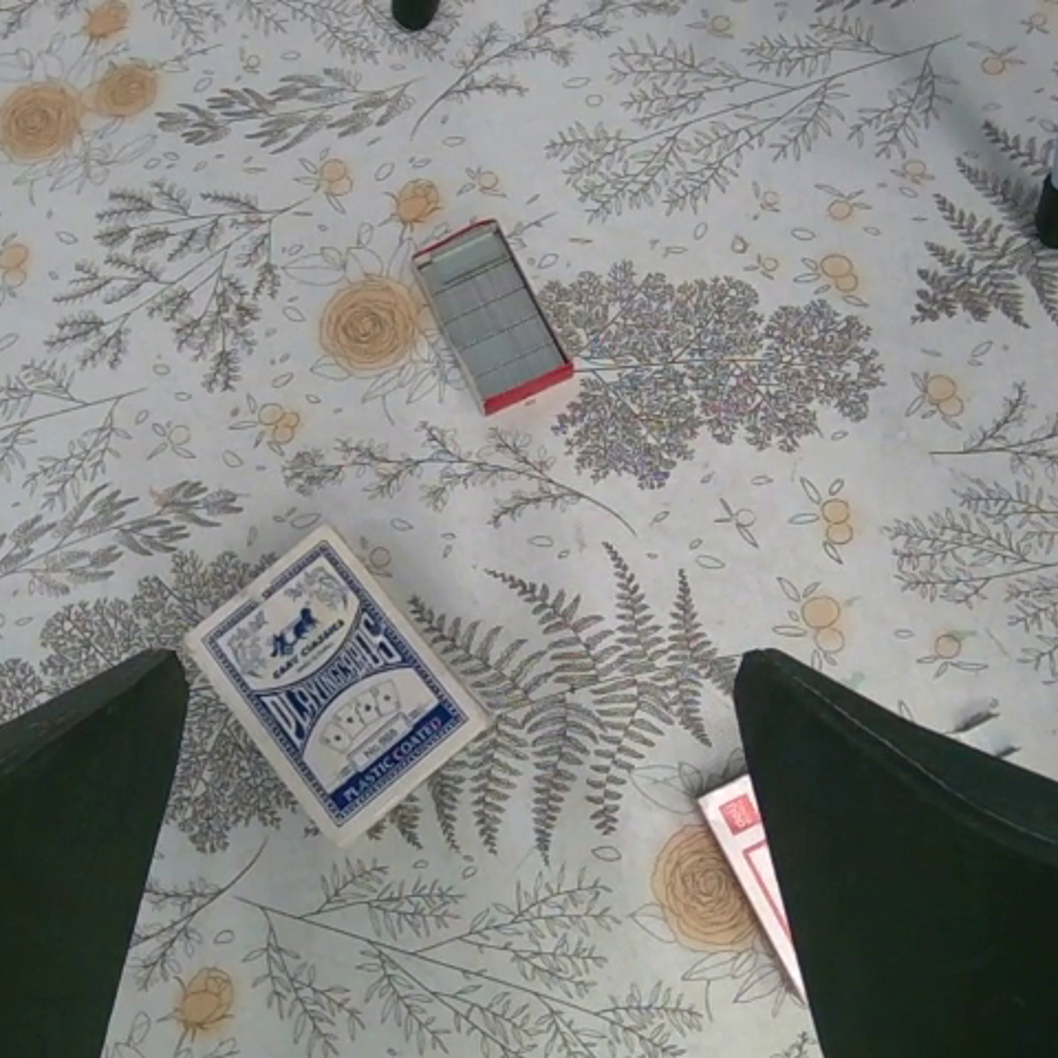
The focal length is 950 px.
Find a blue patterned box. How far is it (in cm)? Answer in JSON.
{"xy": [355, 710], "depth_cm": 31.5}
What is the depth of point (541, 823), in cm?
32.0
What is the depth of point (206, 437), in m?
0.364
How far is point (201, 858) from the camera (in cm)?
32.7
